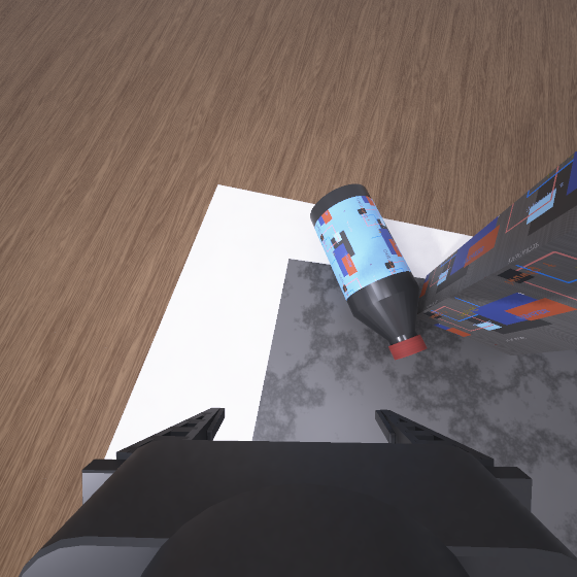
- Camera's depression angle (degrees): 72°
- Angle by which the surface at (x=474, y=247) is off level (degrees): 90°
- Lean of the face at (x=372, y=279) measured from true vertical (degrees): 68°
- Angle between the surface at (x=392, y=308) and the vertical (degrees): 56°
